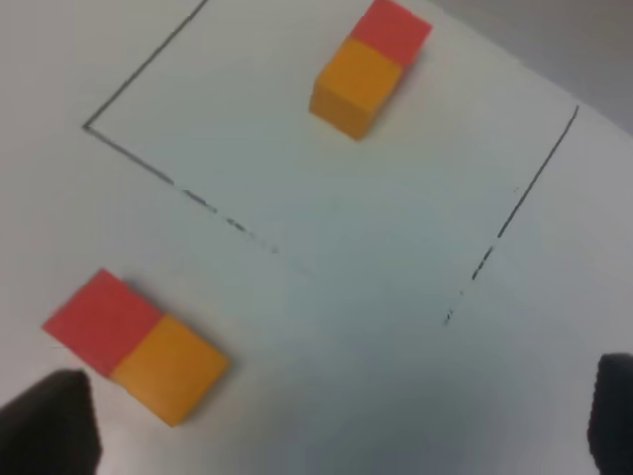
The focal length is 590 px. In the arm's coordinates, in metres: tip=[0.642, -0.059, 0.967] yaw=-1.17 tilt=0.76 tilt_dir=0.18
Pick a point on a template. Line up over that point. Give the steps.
Template: at (361, 74)
Where the gripper would land: (241, 432)
Gap right in the picture ~ 0.063 m
Gap up in the picture ~ 0.209 m
Picture right, in the arm's axes = (cos(yaw), sin(yaw)) = (cos(-1.17), sin(-1.17)) = (0.390, -0.921)
Picture up, in the arm's axes = (-sin(yaw), cos(yaw)) = (0.921, 0.390)
Move = gap right * picture right + gap up * picture up = 0.063 * (0.390, -0.921) + 0.209 * (0.921, 0.390) = (0.217, 0.023) m
Target = tip + move = (0.642, -0.059) + (0.217, 0.023) = (0.859, -0.036) m
Distance to move = sqrt(0.217**2 + 0.023**2) = 0.218 m
Lined up already (within 0.02 m)? 0.218 >= 0.02, so no
